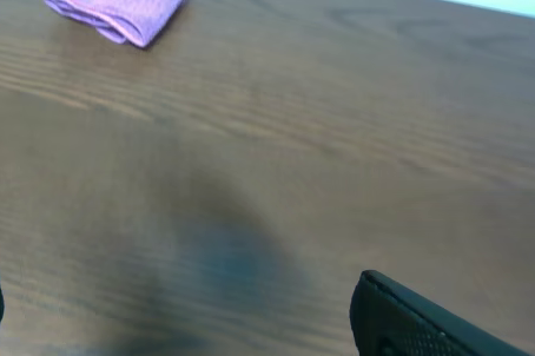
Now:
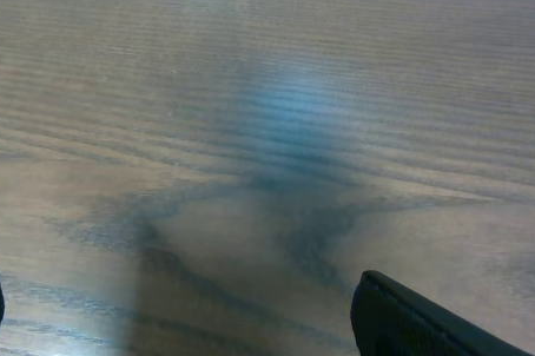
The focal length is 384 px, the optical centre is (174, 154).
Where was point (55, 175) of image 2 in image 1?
[11, 322]
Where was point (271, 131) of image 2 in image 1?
[198, 293]
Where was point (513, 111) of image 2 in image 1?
hidden
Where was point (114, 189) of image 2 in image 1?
[62, 339]
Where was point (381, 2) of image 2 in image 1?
[291, 186]
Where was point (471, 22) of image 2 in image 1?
[354, 211]
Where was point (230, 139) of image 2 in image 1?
[164, 299]
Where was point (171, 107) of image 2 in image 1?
[118, 265]
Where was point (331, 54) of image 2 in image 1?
[250, 228]
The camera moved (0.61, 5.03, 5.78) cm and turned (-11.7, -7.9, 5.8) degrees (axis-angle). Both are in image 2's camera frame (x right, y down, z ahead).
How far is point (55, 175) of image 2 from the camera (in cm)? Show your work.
In image 1: (11, 322)
Lens distortion: small
With the camera's turn undone = (11, 322) rotated by (11.7, 7.9, -5.8) degrees = (91, 241)
Disparity in y = 241 - 175 = 66 px
Pixels from centre = 241 - 154 = 87 px
Depth = (focal length * move down - pixels from centre * move ahead) / disparity = (384 * 5.03 - 87 * 5.78) / 66 = (1931.52 - 502.86) / 66 = 1428.66 / 66 = 21.6 cm
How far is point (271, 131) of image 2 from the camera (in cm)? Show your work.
In image 1: (198, 293)
Lens distortion: small
With the camera's turn undone = (198, 293) rotated by (11.7, 7.9, -5.8) degrees = (259, 206)
Disparity in y = 206 - 131 = 75 px
Pixels from centre = 206 - 154 = 52 px
Depth = (focal length * move down - pixels from centre * move ahead) / disparity = (384 * 5.03 - 52 * 5.78) / 75 = (1931.52 - 300.56) / 75 = 1630.96 / 75 = 21.7 cm
